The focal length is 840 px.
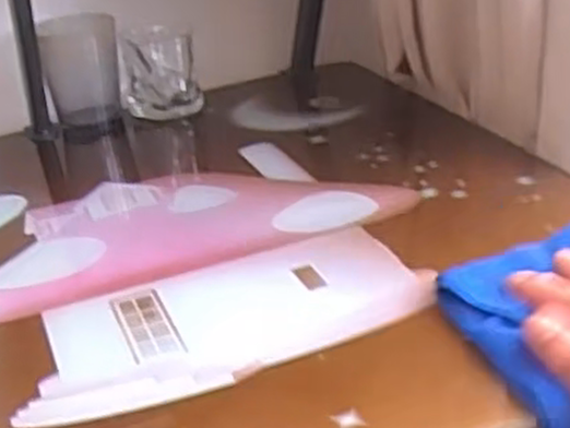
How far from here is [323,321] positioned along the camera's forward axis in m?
0.47

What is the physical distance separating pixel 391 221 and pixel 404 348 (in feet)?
0.45

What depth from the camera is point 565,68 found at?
0.58 metres

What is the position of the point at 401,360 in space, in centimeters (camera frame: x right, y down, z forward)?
(5.9, 7.5, 43.2)

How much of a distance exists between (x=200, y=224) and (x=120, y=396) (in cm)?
18.3

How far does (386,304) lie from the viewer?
476 mm

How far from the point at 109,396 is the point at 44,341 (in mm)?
69

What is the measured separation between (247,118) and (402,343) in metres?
0.35

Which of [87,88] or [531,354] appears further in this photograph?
[87,88]

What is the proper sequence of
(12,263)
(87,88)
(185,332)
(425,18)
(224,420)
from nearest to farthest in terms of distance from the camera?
(224,420) → (185,332) → (12,263) → (425,18) → (87,88)

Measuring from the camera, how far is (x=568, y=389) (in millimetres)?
383

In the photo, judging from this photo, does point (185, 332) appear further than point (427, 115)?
No

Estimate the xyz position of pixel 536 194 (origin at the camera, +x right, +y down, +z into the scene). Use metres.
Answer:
(0.166, -0.012, 0.573)

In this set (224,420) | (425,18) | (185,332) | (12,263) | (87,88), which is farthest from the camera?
(87,88)

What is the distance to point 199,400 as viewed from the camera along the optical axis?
41.0cm

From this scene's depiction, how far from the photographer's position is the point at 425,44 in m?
0.68

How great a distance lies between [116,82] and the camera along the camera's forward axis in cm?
75.5

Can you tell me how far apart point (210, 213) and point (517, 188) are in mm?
211

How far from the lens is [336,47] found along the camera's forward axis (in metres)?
0.89

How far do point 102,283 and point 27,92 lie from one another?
0.898 ft

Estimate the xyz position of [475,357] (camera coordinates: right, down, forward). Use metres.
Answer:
(0.095, 0.072, 0.423)

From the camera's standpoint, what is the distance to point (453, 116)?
725 millimetres

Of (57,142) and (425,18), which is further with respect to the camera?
(57,142)
